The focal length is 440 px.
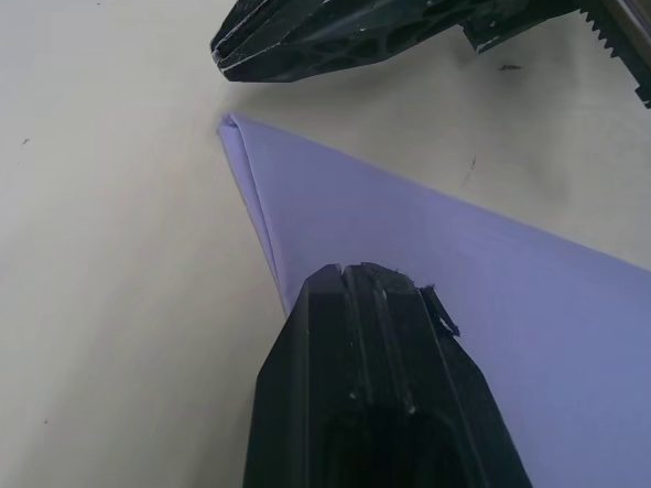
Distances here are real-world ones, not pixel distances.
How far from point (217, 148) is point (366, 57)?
44 mm

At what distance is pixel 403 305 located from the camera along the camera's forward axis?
0.229 feet

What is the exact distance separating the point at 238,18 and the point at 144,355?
7.6 cm

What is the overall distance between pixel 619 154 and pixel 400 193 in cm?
8.0

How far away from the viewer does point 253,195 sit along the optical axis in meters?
0.107

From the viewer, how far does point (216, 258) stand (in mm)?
100

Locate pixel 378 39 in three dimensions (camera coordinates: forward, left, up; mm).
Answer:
(100, -12, 48)

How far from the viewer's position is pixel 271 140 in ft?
0.380

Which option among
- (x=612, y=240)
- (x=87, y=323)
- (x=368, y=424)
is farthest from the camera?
(x=612, y=240)

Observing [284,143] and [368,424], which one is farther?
[284,143]

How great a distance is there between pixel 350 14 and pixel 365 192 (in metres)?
0.044

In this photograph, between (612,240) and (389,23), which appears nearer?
(389,23)

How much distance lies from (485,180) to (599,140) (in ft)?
0.158

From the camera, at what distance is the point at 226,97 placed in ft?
0.395

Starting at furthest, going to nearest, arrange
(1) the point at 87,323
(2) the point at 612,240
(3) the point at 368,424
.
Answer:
(2) the point at 612,240 > (1) the point at 87,323 > (3) the point at 368,424

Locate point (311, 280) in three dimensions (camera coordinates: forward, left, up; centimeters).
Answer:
(7.8, 0.3, -0.6)

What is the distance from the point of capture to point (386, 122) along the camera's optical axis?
5.06 inches

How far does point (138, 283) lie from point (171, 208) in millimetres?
20

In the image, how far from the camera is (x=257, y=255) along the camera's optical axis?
101 millimetres

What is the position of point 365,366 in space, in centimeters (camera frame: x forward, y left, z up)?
(6.0, -0.5, -1.7)

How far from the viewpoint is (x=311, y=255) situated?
10.2cm

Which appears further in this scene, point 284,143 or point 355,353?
point 284,143

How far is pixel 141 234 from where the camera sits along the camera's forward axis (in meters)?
0.101
